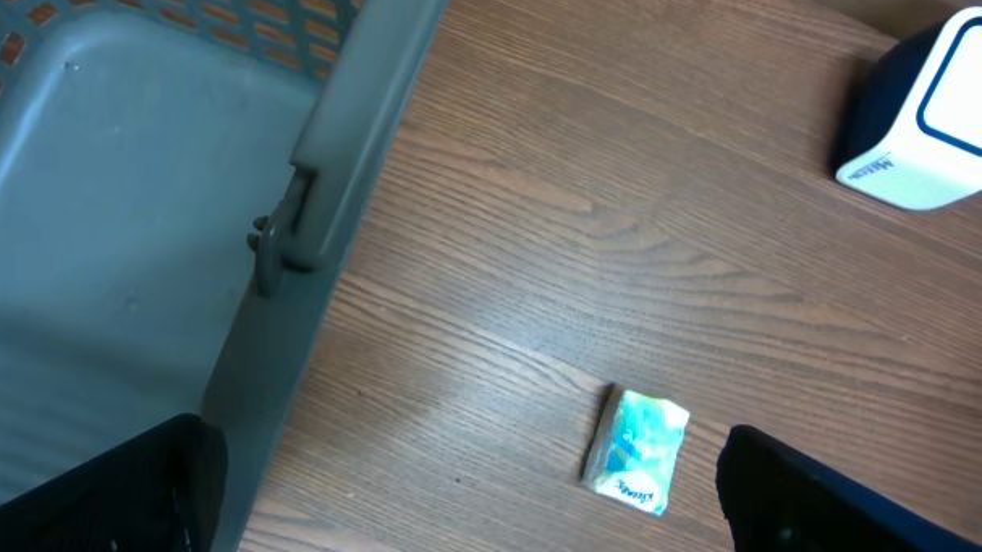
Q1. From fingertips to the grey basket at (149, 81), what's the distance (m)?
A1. The gap is 0.40 m.

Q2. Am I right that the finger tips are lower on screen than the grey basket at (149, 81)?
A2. Yes.

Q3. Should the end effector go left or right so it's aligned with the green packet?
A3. I'd say right.

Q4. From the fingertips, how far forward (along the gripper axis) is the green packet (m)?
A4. 0.19 m more.

